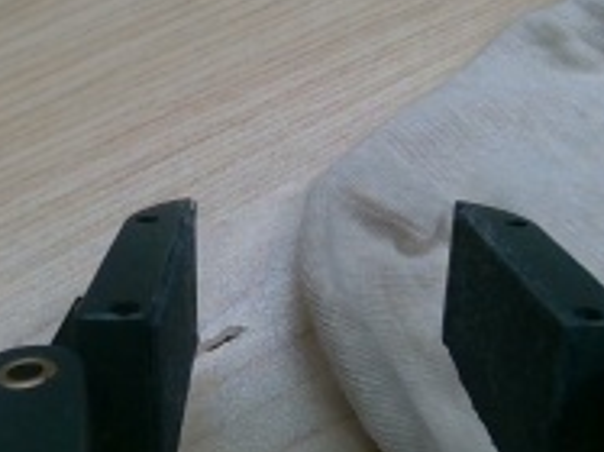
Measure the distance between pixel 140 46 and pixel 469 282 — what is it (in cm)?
10.1

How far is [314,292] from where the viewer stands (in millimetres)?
127

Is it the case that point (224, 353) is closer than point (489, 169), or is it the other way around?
point (224, 353)

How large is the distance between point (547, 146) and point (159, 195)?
3.31 inches

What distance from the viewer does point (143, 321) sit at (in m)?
0.07

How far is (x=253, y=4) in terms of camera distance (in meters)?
0.17

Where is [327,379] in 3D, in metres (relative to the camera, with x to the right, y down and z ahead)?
(0.004, 0.026, 0.121)

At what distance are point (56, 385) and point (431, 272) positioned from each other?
0.225 feet

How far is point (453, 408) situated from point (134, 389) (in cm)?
5.5

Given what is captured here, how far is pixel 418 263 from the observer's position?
0.12 m

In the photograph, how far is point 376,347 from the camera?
12.1 centimetres

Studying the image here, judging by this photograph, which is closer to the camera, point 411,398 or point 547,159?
point 411,398

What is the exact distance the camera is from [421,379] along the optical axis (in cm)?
11.2

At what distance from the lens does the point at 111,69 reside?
0.15 m

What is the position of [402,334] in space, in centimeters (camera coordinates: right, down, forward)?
(1.6, 1.8, 11.6)

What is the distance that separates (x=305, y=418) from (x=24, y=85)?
0.307 feet

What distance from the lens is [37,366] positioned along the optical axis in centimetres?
6.8

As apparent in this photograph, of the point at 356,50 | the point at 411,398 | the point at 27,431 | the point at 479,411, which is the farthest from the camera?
the point at 356,50

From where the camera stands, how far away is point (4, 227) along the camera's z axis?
0.13 meters

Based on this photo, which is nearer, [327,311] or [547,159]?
[327,311]

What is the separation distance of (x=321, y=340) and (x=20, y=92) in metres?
0.09

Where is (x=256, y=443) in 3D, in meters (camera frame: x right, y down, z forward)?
(-0.008, 0.036, 0.114)

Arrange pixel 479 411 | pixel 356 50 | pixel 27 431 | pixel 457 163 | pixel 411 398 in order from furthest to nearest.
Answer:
pixel 356 50, pixel 457 163, pixel 411 398, pixel 479 411, pixel 27 431
